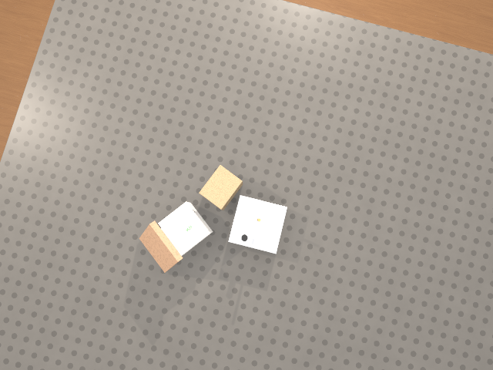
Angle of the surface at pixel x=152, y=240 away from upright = 37 degrees
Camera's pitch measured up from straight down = 5 degrees
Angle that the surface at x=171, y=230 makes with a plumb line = 90 degrees
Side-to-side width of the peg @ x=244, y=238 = 13 mm
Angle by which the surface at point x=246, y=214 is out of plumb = 90 degrees
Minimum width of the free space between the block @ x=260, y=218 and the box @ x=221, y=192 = 11 mm
